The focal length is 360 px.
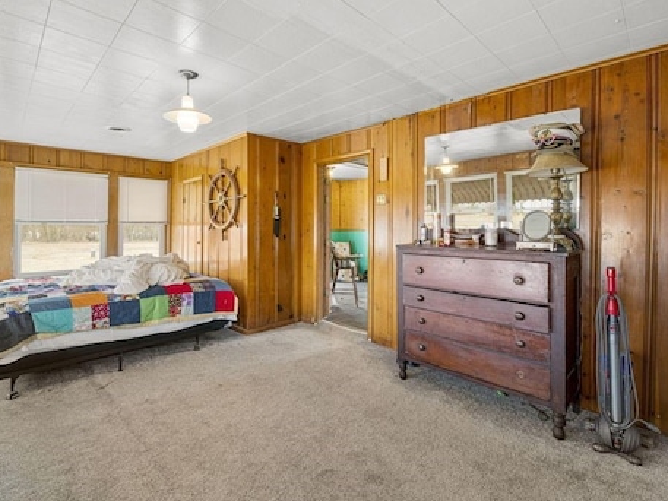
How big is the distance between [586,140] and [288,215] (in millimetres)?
3340

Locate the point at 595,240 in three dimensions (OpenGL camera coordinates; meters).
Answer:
(1.85, 0.09, -2.71)

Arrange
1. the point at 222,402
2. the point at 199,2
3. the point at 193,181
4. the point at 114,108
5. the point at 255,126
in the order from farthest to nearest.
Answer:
1. the point at 193,181
2. the point at 255,126
3. the point at 114,108
4. the point at 222,402
5. the point at 199,2

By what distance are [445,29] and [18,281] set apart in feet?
16.4

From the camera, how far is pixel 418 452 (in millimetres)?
2210

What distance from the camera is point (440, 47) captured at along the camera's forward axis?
237 cm

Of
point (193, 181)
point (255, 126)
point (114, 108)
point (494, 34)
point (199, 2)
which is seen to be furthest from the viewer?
point (193, 181)

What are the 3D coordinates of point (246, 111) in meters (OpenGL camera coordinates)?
(-0.93, 1.46, -3.60)

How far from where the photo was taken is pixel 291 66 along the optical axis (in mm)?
2590

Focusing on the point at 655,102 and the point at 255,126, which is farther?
the point at 255,126

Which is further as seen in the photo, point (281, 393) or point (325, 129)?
point (325, 129)

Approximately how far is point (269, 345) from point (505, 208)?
2.75 meters

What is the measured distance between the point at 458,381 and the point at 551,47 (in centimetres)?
258

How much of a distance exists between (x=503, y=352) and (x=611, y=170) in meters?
1.50

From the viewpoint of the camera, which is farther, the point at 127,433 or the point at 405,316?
the point at 405,316

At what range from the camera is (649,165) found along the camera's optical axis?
2.51m

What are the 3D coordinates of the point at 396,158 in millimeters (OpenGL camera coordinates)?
(661, 1015, -3906)

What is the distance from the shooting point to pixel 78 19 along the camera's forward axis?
1.89m

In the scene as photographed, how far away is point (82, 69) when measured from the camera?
99.0 inches

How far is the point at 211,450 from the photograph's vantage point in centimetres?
214

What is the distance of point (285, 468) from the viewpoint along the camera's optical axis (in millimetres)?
2018

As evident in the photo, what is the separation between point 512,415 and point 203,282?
3.23 m

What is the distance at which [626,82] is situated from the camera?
2.56 m
